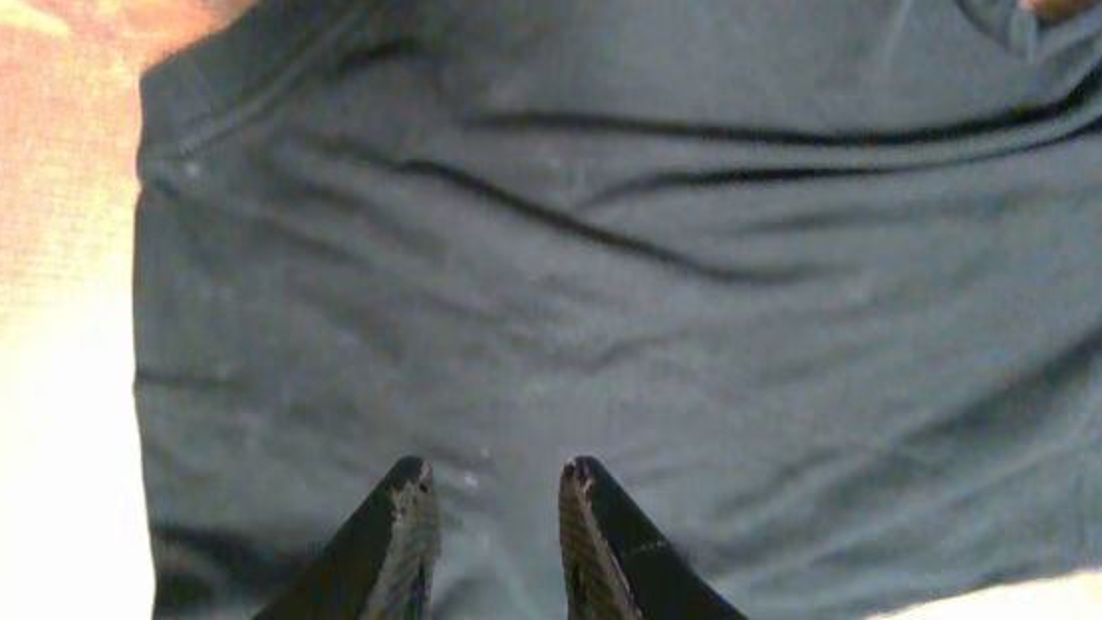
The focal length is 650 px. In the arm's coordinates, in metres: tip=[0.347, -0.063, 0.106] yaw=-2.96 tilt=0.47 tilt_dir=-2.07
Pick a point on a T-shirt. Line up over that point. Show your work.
T-shirt: pixel (640, 183)
Going straight down, the gripper lands at: (385, 335)
Error right in the image ≈ 0.088 m
Error up in the image ≈ 0.050 m
Image right, in the arm's axes = (cos(yaw), sin(yaw)) = (cos(-2.96), sin(-2.96)) = (-0.984, -0.181)
Image up, in the arm's axes = (-sin(yaw), cos(yaw)) = (0.181, -0.984)
Move = error right × image right + error up × image up = 0.088 × (-0.984, -0.181) + 0.050 × (0.181, -0.984) = (-0.078, -0.065) m
New position = tip + move = (0.347, -0.063) + (-0.078, -0.065) = (0.269, -0.128) m
Distance to move = √((-0.078)² + (-0.065)²) = 0.102 m
Lined up before the move (within 0.02 m)? 0.102 ≥ 0.02, so no
